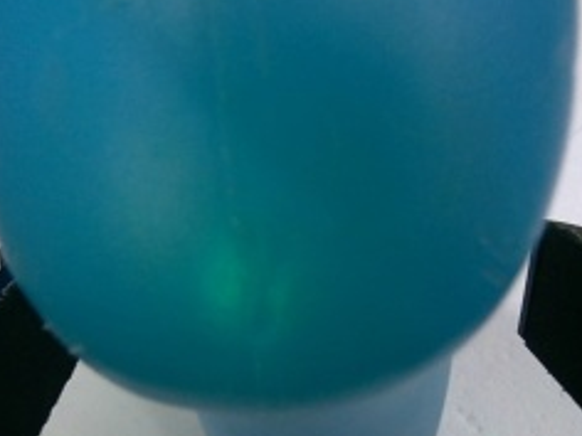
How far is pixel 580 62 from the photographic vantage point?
10.04 inches

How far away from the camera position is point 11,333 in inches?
2.87

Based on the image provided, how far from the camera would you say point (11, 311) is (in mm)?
73

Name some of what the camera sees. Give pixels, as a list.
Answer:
- bottle [267, 153]

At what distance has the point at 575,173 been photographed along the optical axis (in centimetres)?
21.8

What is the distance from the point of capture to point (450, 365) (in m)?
0.177

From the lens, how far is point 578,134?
0.753ft

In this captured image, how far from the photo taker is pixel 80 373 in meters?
0.188
